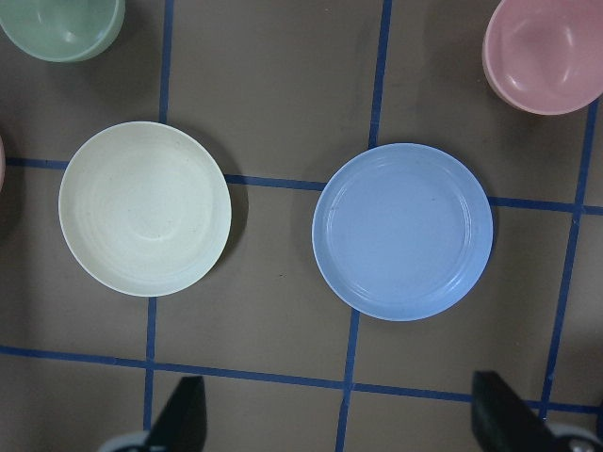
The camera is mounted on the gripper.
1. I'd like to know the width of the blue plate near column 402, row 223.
7.9 inches
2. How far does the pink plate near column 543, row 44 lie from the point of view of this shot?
18.6 inches
